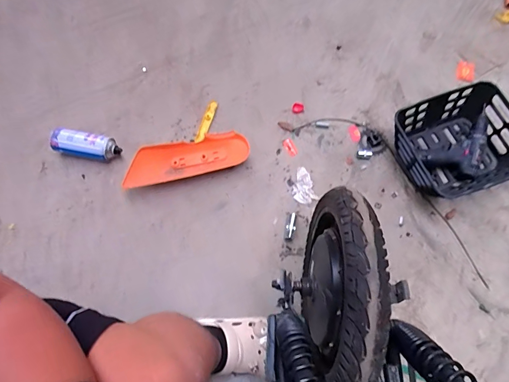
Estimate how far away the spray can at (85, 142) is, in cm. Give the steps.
Edges: (49, 138), (122, 151)
Real size ≈ 19.2 cm
Apparent size = √((122 − 49)² + (151 − 138)²) = 74 px
Focal length ≈ 340 px
Depth = focal length × real size ÷ apparent size = 340 × 19.2 ÷ 74 = 88.2 cm
